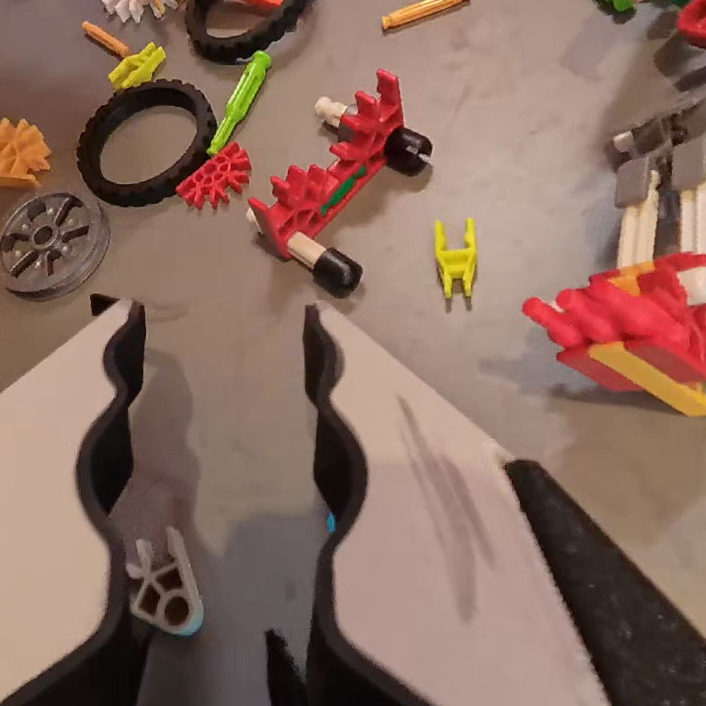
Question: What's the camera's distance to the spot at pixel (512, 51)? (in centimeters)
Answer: 21.2 centimeters

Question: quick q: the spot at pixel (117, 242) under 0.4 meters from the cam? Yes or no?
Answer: yes

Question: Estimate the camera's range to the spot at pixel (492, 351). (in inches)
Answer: 6.9 inches

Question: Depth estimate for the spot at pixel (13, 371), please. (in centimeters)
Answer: 19.4 centimeters

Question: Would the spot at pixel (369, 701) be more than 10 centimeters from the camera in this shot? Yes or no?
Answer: no

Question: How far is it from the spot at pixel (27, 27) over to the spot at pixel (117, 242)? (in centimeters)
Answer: 11.5 centimeters

